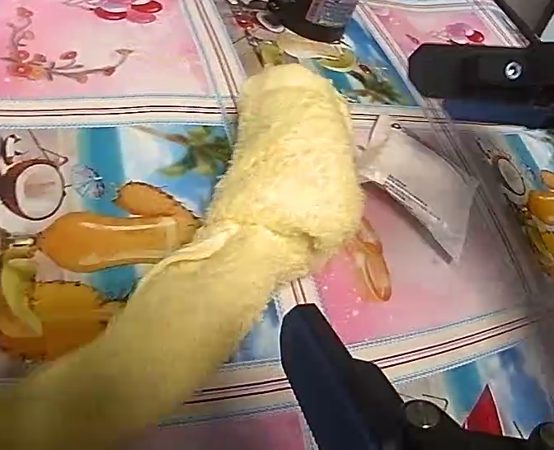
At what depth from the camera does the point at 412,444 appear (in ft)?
0.256

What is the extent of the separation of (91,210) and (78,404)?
9.1cm

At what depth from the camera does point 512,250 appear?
288 millimetres

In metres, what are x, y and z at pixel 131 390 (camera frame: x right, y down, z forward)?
(-0.043, 0.053, 0.149)

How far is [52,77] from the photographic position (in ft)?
0.796

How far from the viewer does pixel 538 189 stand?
0.335 metres

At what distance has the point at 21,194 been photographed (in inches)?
7.83

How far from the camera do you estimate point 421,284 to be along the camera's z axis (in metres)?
0.248

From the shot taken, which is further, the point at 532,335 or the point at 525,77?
the point at 532,335

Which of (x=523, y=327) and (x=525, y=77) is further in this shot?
(x=523, y=327)

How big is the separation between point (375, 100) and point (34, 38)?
217 millimetres

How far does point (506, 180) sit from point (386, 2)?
0.199 metres

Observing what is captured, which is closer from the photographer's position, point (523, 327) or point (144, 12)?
point (523, 327)

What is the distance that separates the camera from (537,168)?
347mm

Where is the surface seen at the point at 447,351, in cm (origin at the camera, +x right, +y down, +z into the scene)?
(8.5, 6.0, 23.1)

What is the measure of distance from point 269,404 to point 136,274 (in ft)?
0.245

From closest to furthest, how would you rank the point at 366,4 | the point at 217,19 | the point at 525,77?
the point at 525,77
the point at 217,19
the point at 366,4

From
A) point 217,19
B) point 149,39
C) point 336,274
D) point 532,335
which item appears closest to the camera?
point 336,274

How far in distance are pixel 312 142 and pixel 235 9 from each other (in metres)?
0.186

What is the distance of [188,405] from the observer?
17.7 cm

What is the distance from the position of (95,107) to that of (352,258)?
14.8 centimetres

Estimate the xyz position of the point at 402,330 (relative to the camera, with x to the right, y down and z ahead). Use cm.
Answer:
(6.0, 4.8, 22.9)

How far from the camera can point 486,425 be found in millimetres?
216
